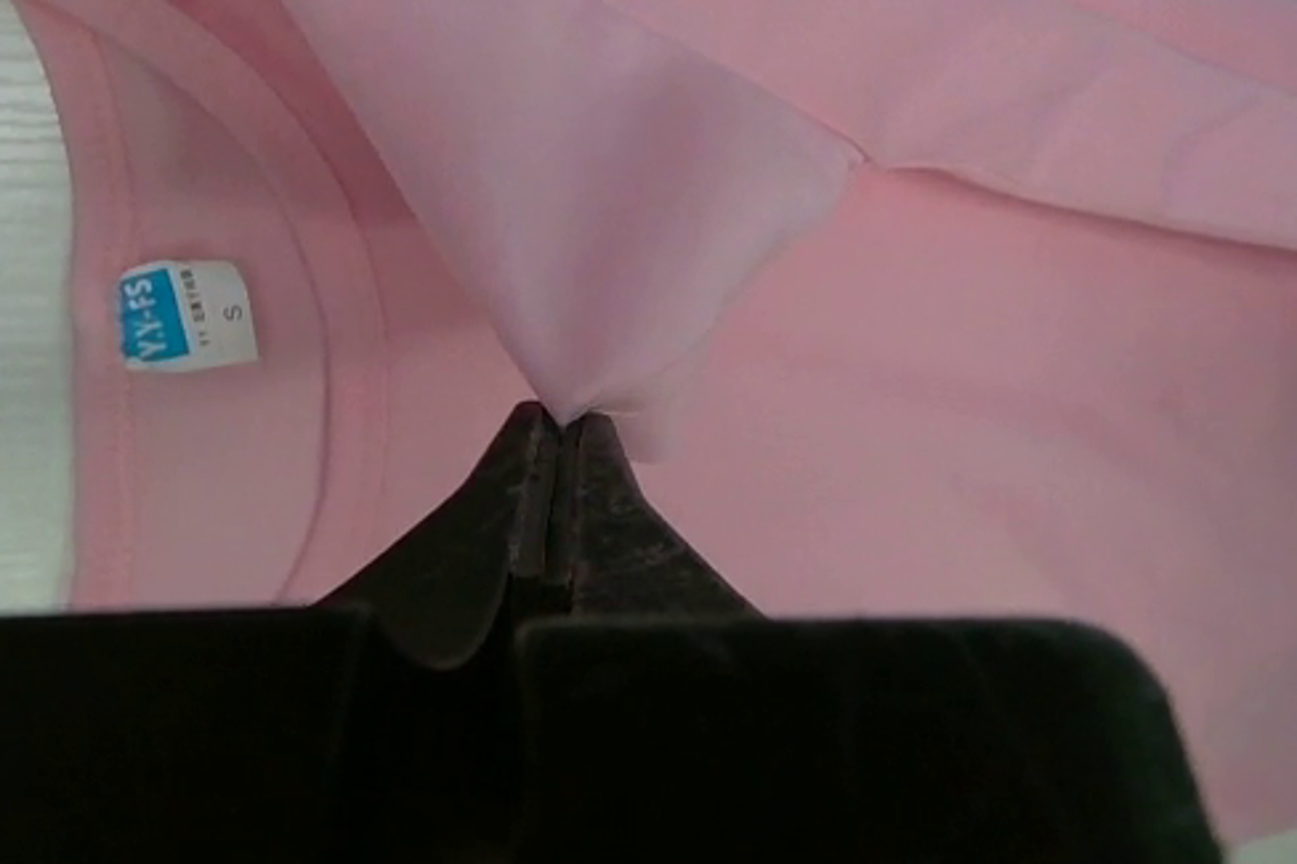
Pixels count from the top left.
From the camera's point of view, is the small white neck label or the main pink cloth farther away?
the main pink cloth
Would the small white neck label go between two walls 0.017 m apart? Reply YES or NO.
NO
